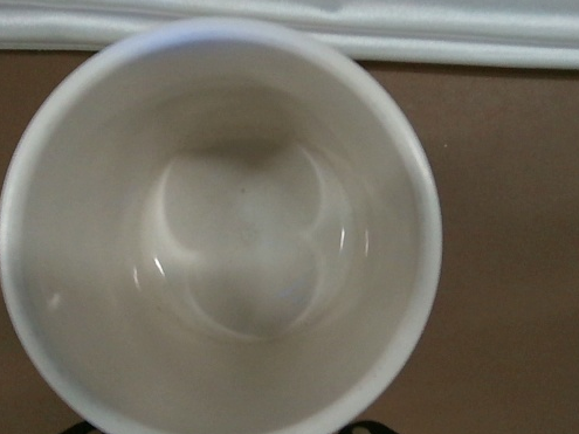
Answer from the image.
I want to know how far the mug at x=221, y=235 is from the camera. Use a full sentence. The z-distance from the camera to the mug at x=221, y=235 is 6.5 inches.
how far away is the spot at x=103, y=236 from the camera in this shot
Use a full sentence. The range from the camera to the spot at x=103, y=236 is 4.9 inches.
What distance separates the mug at x=221, y=235 from the spot at x=241, y=212? Use a full sentence. The 3D distance between the mug at x=221, y=235 and the spot at x=241, y=212 comes to 0.4 inches.
which of the spot at x=193, y=67 and the spot at x=241, y=212 does the camera see from farther away
Use a full sentence. Between the spot at x=241, y=212 and the spot at x=193, y=67, the one that lies farther from the camera is the spot at x=241, y=212.
I'd like to know how much farther the spot at x=143, y=315 is than the spot at x=378, y=311 from where the camera is. Use a full sentence. Depth-wise, the spot at x=143, y=315 exceeds the spot at x=378, y=311 by 1.1 inches.
Depth reading at the spot at x=371, y=25? Use a full sentence. Along the camera's viewing axis, the spot at x=371, y=25 is 8.8 inches out.
